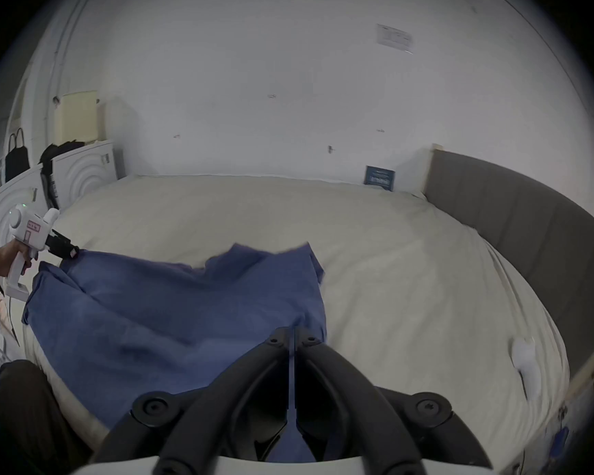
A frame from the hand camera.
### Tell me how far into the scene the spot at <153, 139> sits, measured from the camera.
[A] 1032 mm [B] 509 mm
[A] 1032 mm

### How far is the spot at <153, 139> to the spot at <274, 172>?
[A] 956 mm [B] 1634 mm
[A] 956 mm

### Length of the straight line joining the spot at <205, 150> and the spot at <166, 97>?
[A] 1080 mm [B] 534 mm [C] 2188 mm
[B] 534 mm

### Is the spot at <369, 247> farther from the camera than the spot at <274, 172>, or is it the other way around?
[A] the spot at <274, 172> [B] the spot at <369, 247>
[A] the spot at <274, 172>

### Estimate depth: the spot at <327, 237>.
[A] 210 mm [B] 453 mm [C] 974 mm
[B] 453 mm

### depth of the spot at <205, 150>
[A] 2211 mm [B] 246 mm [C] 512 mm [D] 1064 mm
[D] 1064 mm

